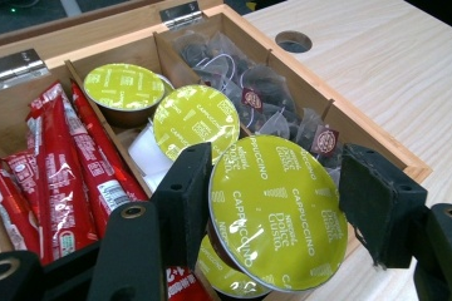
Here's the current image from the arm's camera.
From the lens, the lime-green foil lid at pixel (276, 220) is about 8.8 centimeters away.
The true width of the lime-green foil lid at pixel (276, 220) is 5.3 centimeters.
